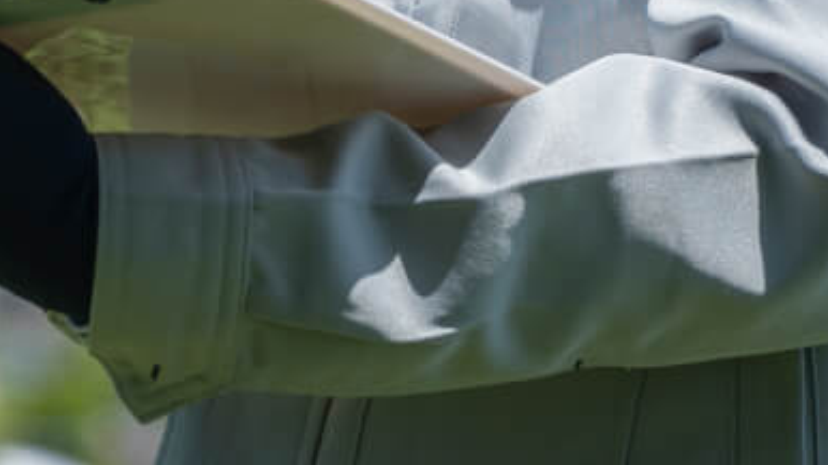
1. Give me a length estimate for the jacket cuff located at (170,268). (in cm) No need to be exact. Don't use digits.
Ten centimetres.
